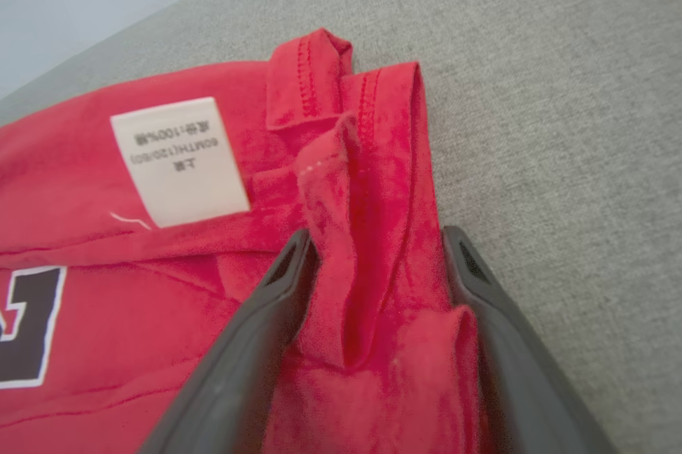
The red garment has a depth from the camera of 5 inches.
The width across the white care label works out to 1 inch.
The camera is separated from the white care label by 4 inches.
